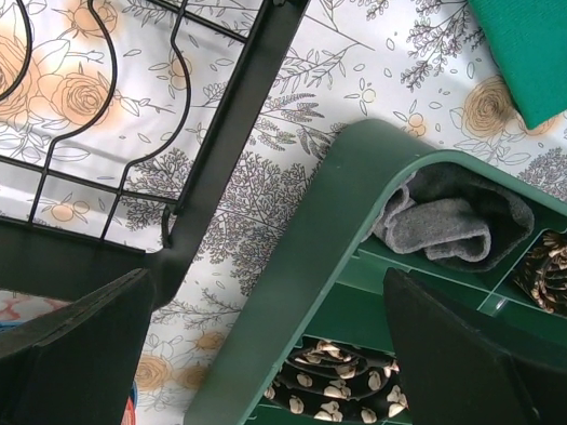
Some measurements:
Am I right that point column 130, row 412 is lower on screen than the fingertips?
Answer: yes
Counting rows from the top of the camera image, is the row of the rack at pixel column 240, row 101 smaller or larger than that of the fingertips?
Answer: smaller
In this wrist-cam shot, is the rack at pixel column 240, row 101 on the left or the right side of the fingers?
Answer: left
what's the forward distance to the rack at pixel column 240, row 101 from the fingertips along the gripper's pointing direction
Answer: 8.7 cm
